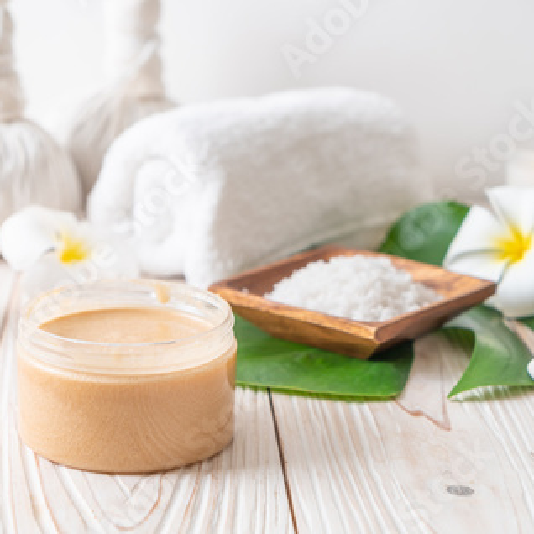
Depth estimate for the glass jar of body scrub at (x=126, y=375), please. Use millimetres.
I'd estimate 592 millimetres.

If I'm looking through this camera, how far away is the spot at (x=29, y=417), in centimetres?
Roughly 61.4 centimetres from the viewpoint.

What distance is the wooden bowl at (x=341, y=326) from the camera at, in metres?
About 0.676 metres.

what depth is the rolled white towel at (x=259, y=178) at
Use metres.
0.788 metres, roughly.

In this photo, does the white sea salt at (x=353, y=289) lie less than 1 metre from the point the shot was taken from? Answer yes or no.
Yes

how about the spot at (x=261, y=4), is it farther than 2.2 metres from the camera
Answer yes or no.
No

